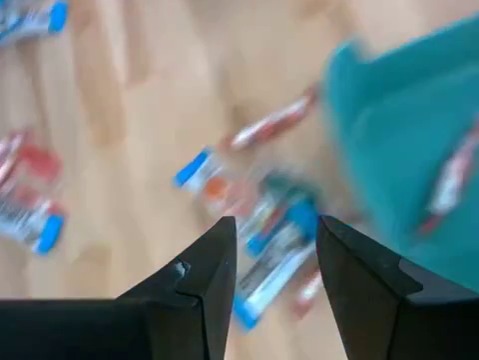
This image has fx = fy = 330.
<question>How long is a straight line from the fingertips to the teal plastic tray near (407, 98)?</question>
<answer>0.174 m</answer>
